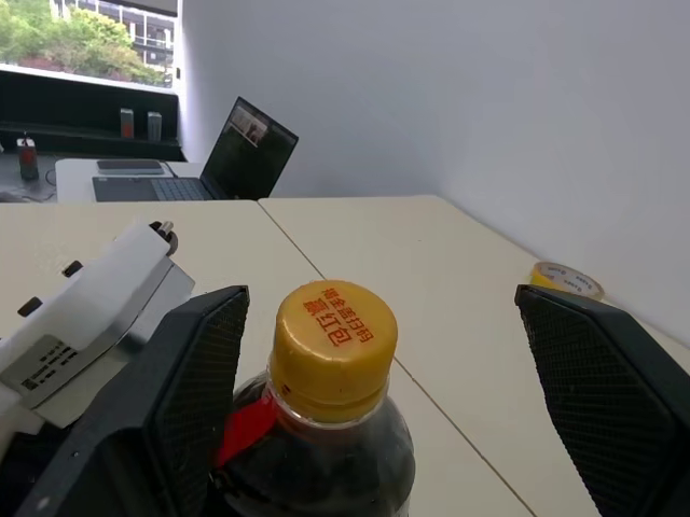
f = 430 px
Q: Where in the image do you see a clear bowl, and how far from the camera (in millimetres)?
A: no clear bowl in this image
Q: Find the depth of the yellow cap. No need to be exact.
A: 81 mm
